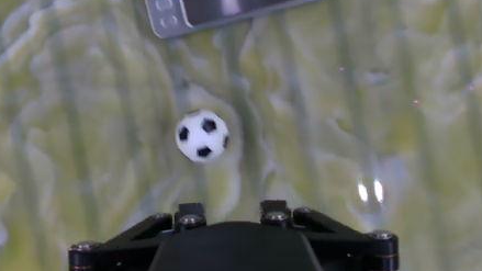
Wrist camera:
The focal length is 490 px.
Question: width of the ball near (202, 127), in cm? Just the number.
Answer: 3.4

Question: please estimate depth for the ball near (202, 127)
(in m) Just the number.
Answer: 0.327

